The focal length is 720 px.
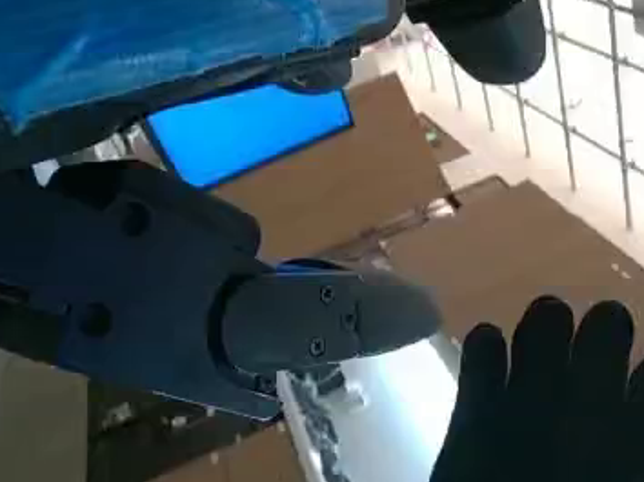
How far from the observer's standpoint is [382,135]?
4.225m

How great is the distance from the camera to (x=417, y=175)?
13.818 ft

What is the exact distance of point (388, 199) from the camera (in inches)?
163.72

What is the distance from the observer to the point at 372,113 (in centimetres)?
424.9

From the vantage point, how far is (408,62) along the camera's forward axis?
6164mm
